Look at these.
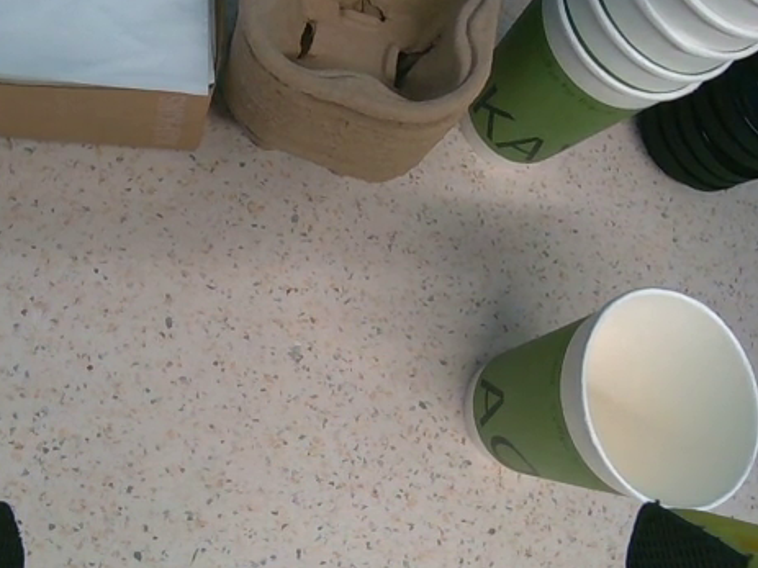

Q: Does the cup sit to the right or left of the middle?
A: right
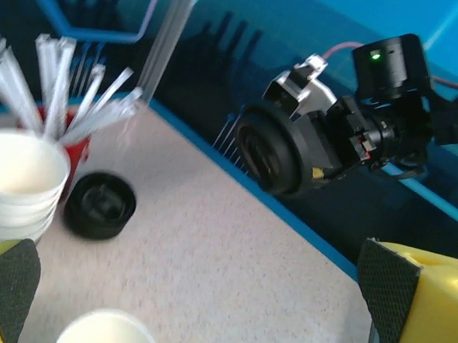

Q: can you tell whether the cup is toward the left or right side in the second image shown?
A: left
